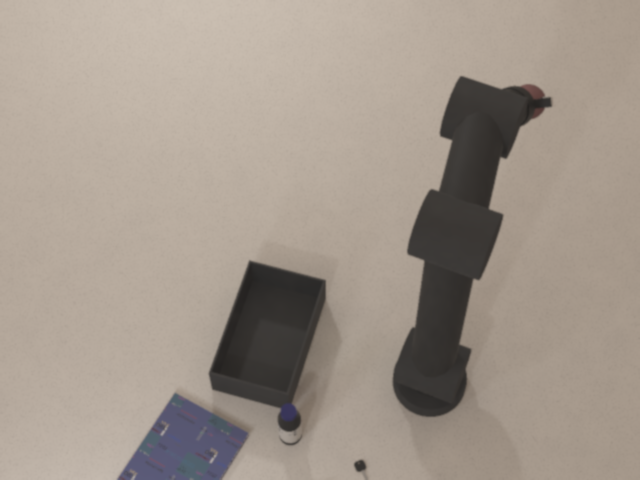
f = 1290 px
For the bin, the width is 0.17 m.
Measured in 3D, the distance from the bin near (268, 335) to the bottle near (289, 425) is 0.25 m.
